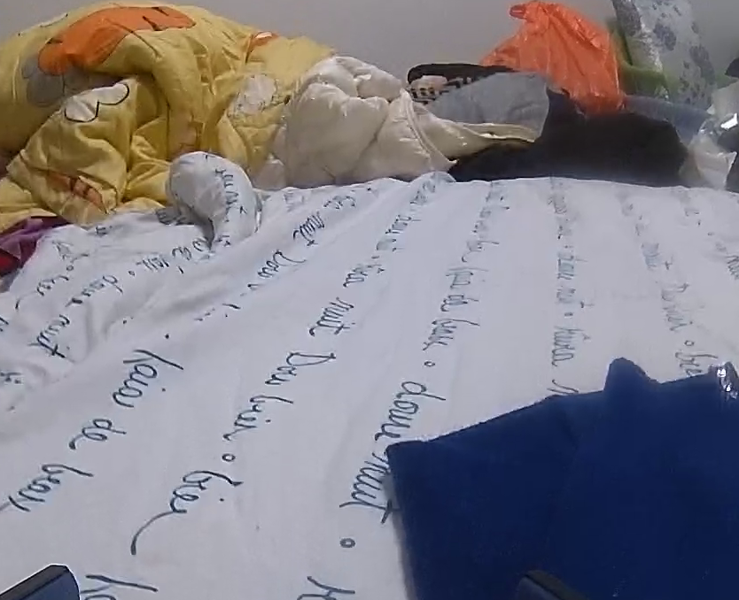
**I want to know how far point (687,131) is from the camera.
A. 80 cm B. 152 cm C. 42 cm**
A

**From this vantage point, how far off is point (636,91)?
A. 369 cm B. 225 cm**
B

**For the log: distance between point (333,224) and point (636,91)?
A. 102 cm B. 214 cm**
B

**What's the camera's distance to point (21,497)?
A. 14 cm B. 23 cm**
B

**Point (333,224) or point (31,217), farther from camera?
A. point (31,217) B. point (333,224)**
A

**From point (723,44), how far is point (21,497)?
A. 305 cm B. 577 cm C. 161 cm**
A

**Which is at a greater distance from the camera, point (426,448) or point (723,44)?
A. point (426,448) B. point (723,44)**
B

